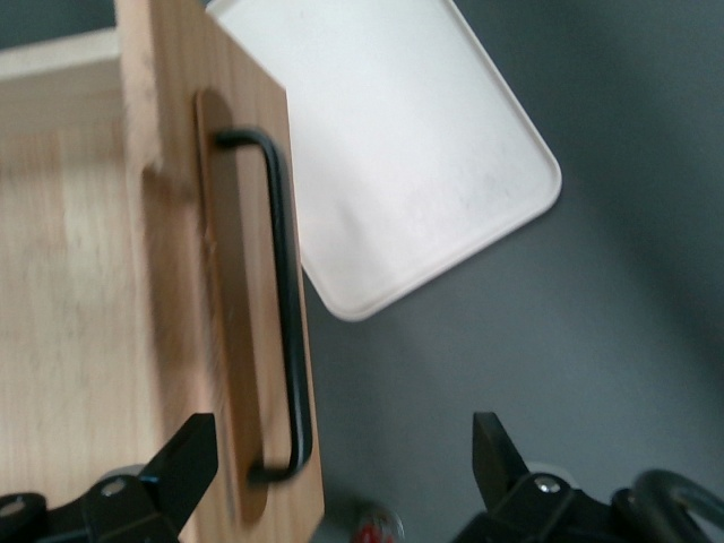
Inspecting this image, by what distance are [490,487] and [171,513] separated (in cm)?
8.3

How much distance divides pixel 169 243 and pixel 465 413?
37.3 centimetres

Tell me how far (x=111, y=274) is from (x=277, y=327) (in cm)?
10.7

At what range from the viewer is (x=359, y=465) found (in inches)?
18.96

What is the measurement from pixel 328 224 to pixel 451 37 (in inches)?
8.81

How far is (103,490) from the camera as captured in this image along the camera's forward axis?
3.76 inches

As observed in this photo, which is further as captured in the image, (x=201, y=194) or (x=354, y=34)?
(x=354, y=34)

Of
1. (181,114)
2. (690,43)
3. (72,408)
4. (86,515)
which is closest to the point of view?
(86,515)

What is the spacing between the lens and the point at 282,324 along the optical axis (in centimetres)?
17.8

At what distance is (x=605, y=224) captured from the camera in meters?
0.408

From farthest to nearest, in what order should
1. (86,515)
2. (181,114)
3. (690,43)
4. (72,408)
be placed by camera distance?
(690,43), (72,408), (181,114), (86,515)

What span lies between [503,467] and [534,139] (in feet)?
1.247

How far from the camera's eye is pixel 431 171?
1.450ft

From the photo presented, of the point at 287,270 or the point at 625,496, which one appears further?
the point at 287,270

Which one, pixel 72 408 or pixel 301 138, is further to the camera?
pixel 301 138

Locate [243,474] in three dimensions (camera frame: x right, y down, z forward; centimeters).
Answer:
(-5.2, 8.5, 18.1)

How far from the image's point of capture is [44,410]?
0.871ft

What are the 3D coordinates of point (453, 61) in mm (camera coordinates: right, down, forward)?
(85, -209, 430)

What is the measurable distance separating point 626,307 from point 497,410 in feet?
0.522

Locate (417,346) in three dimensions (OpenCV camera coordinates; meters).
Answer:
(0.053, 0.078, 0.457)

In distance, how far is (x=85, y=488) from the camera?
260 mm

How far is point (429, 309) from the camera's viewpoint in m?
0.452

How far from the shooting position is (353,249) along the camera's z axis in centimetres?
46.5
